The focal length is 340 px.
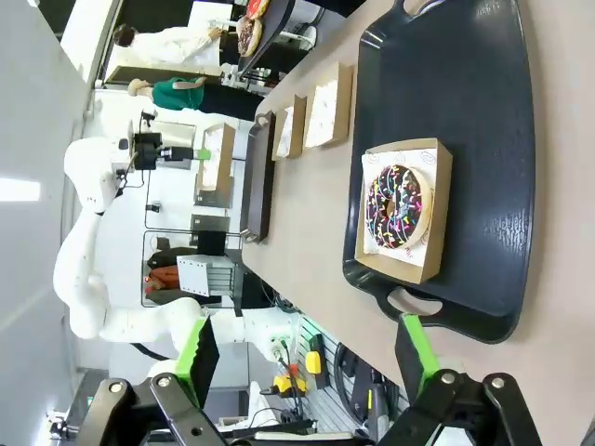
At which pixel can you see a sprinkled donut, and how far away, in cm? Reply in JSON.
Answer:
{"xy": [400, 207], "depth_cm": 34.3}

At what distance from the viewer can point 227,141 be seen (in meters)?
0.685

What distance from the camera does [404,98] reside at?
0.400 m

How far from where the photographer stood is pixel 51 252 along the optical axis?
9.261 feet

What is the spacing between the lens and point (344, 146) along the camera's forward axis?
1.843 feet

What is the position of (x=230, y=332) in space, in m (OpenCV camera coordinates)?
(-0.217, 0.318, 1.027)

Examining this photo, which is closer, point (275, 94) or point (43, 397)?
point (275, 94)

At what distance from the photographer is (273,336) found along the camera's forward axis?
105.6 centimetres

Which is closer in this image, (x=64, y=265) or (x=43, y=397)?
(x=64, y=265)

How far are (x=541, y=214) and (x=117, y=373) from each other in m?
4.785

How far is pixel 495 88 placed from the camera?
264 mm

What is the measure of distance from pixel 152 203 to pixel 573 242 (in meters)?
4.282

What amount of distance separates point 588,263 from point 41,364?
3703 millimetres

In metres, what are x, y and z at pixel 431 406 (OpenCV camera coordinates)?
(0.036, 0.047, 0.078)

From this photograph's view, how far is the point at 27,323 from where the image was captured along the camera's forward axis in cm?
220.7

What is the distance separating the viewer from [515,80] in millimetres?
241

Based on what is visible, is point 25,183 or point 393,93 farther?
point 25,183

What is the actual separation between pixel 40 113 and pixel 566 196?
3275mm
